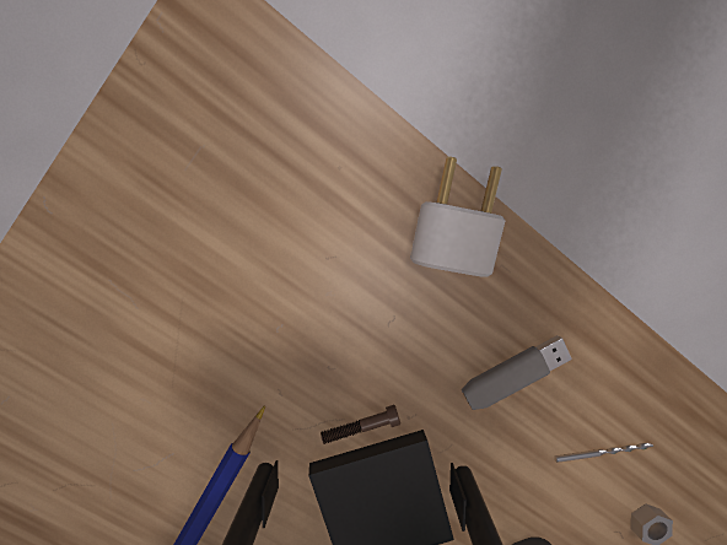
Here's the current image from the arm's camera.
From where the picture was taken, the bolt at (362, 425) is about 18.1 cm away.
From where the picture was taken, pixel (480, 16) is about 16.3 cm away.
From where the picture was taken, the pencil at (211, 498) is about 17.9 cm away.
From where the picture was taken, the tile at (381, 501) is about 18.6 cm away.
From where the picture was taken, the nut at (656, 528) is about 20.8 cm away.
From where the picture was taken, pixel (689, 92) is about 17.5 cm away.
